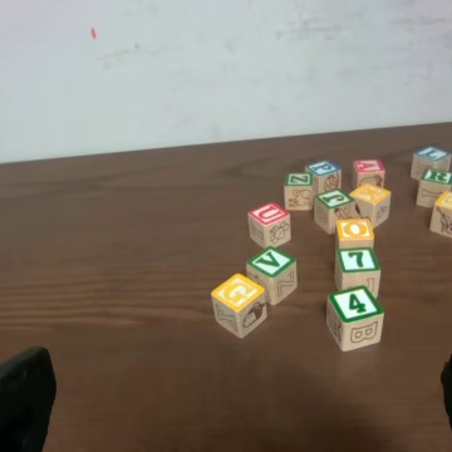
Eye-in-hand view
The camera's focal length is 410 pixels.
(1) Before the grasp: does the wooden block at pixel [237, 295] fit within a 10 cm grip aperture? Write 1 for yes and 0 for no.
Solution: 1
